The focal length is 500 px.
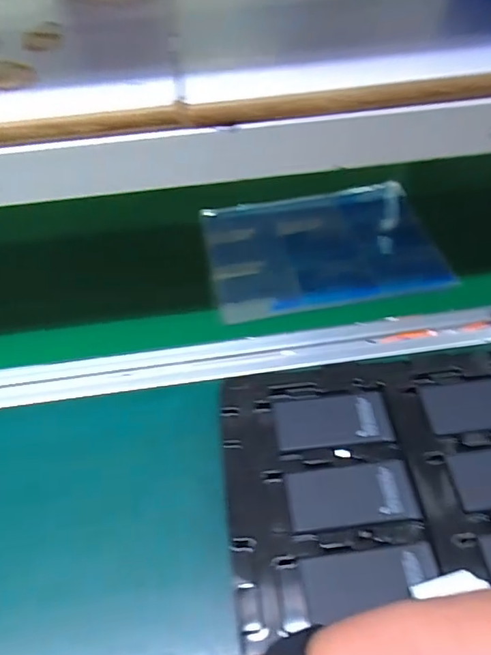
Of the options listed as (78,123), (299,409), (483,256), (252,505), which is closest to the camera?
(78,123)

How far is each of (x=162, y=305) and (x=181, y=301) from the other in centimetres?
2.6

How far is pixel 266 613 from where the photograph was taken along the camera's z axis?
31.1 centimetres

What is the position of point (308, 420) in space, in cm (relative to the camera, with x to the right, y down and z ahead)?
(4.9, 7.3, 39.2)

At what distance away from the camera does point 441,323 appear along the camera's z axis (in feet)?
1.57

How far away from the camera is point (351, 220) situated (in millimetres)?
579

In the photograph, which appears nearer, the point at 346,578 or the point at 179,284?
the point at 346,578

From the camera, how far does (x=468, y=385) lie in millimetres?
402

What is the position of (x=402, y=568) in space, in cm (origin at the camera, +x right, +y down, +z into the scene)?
(10.1, 15.5, 32.3)

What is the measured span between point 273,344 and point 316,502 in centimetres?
16.4

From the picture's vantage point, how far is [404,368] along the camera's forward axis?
415mm

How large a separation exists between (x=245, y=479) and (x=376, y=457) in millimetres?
98

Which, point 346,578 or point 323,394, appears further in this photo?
point 323,394

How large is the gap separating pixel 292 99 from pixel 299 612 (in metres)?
0.32

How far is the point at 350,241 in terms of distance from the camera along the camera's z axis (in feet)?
1.84

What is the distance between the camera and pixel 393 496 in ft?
1.16

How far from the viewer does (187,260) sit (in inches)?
25.86

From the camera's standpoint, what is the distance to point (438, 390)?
1.317 feet

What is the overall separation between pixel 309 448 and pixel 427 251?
0.922ft

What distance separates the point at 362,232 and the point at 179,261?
23.9cm

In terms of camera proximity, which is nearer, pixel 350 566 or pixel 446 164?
pixel 350 566

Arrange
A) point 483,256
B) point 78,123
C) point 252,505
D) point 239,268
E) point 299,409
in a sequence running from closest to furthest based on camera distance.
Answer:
point 78,123 → point 252,505 → point 299,409 → point 239,268 → point 483,256

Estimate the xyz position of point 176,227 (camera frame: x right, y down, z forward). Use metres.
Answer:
(-0.088, -0.129, 0.647)
